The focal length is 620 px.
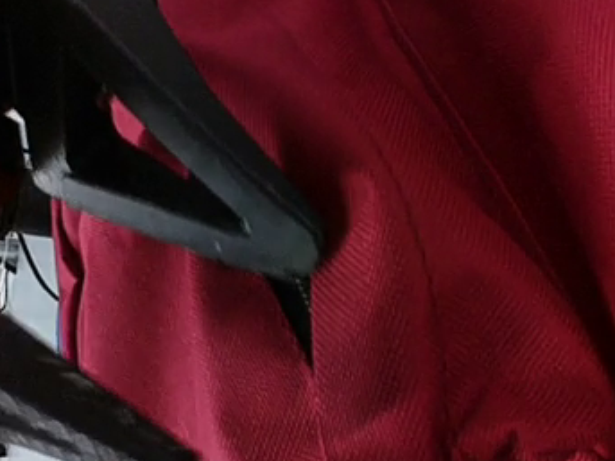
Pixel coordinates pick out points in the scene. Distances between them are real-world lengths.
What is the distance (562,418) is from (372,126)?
0.063 m

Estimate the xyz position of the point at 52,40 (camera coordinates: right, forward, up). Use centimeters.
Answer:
(-4.9, 10.7, 3.5)

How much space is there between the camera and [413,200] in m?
0.106

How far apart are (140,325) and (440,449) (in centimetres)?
9.9

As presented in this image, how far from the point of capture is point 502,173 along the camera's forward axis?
11.5 centimetres

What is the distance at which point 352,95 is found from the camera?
0.396 feet

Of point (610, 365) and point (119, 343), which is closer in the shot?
point (610, 365)

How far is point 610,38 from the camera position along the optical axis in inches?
3.73

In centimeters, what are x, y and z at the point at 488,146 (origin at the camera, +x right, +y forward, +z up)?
(3.6, 11.9, 1.7)

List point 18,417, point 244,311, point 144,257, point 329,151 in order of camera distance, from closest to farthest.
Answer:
1. point 18,417
2. point 329,151
3. point 244,311
4. point 144,257

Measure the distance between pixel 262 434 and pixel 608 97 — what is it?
91 mm

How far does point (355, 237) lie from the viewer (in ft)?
0.336

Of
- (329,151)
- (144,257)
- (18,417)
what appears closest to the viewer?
(18,417)

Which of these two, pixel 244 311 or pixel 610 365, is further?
pixel 244 311

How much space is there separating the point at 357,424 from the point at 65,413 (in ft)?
0.152

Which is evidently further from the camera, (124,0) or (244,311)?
(244,311)

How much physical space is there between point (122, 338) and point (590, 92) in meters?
0.136

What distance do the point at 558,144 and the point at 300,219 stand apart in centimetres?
4.9

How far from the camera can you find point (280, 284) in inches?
5.12

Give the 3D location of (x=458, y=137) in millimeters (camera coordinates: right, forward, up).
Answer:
(30, 121, 19)

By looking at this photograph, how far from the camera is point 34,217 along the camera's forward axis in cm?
54.8

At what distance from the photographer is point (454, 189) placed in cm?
11.0

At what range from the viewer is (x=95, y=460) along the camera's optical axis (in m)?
0.086
